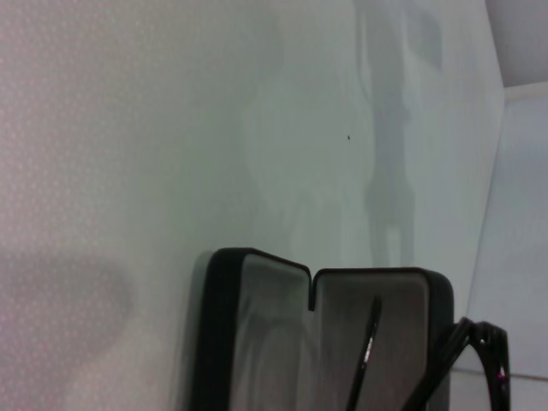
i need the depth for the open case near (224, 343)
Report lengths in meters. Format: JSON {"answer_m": 0.174}
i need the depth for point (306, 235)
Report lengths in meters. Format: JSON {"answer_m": 0.251}
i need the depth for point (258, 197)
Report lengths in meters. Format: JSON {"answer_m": 0.218}
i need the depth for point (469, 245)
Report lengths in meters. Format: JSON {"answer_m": 0.495}
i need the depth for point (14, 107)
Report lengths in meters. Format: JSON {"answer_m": 0.131}
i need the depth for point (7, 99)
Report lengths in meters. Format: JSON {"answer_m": 0.129}
